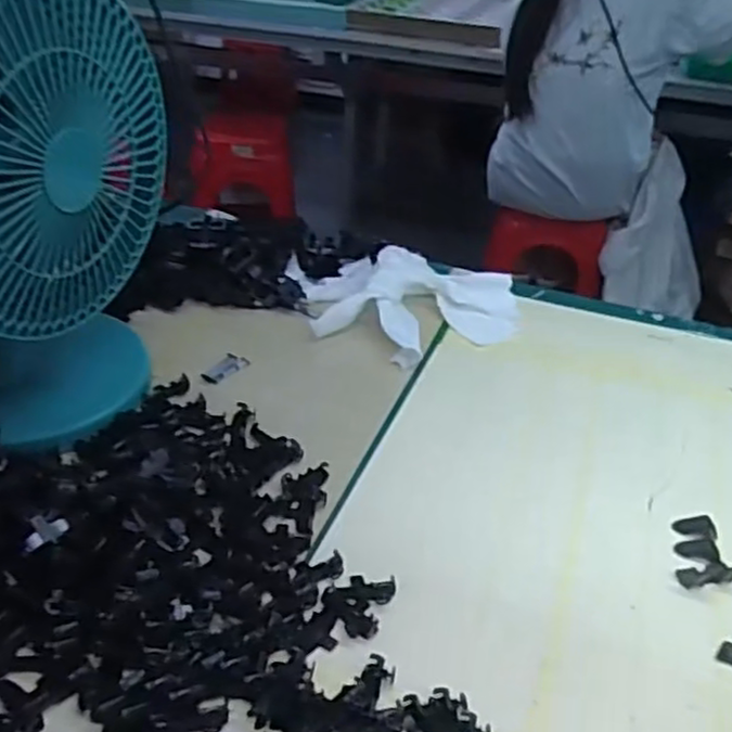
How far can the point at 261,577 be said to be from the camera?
0.47 meters

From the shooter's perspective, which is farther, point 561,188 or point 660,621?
point 561,188

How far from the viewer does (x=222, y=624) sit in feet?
1.43

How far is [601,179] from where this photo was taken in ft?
6.46

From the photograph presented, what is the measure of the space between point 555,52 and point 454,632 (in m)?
1.70

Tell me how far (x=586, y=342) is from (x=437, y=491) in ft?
0.92

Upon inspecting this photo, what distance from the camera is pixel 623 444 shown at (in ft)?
2.06

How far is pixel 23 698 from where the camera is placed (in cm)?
39.3

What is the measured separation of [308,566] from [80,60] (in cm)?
36.0

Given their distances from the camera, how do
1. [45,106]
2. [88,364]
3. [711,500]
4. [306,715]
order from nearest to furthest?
[306,715] → [45,106] → [711,500] → [88,364]

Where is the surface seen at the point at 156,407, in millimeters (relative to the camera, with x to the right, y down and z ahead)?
(-176, 35, 617)

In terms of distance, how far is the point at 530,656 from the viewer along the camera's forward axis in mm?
446

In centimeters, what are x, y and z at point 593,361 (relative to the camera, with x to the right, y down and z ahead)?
(22.0, -0.3, 73.0)

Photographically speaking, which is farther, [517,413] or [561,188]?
[561,188]

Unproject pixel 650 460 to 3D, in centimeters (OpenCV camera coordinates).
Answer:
(23.1, 7.8, 61.1)

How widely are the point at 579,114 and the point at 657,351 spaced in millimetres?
1265

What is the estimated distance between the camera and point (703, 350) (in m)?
0.76

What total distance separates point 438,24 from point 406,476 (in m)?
2.12

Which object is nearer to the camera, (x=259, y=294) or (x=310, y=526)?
(x=310, y=526)

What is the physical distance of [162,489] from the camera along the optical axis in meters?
0.50

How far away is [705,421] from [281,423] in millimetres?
370

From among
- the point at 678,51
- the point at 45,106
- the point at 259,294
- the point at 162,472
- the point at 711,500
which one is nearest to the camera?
the point at 45,106

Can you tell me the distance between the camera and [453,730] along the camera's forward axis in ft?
1.29
